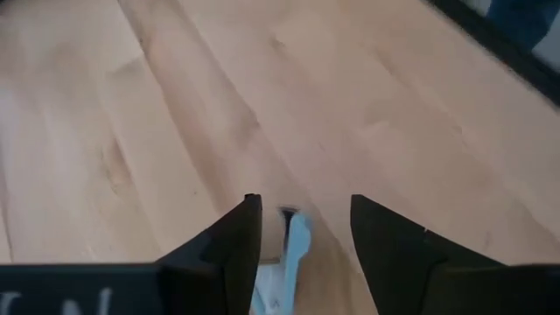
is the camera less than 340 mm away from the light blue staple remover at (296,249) Yes
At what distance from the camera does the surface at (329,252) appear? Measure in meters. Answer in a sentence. The camera is separated from the surface at (329,252) by 0.156 m.
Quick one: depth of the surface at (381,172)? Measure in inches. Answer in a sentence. The range from the camera to the surface at (381,172) is 6.5 in.
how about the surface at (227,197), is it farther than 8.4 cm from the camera Yes
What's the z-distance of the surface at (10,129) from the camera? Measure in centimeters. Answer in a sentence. Seen from the camera, the surface at (10,129) lies at a depth of 22.2 cm.
